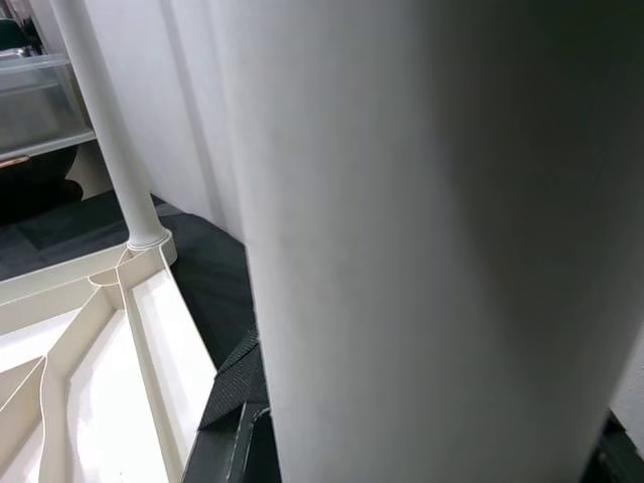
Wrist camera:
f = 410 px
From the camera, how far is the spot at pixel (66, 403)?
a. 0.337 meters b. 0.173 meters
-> a
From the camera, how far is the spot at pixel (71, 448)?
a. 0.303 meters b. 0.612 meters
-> a
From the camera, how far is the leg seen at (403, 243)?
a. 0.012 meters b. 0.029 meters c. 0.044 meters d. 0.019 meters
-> c
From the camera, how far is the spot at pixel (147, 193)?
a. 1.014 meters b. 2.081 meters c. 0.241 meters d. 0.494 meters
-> d
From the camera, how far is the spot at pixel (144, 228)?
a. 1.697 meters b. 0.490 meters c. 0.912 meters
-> b
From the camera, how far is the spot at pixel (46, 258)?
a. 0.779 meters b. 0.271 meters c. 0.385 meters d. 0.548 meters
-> d
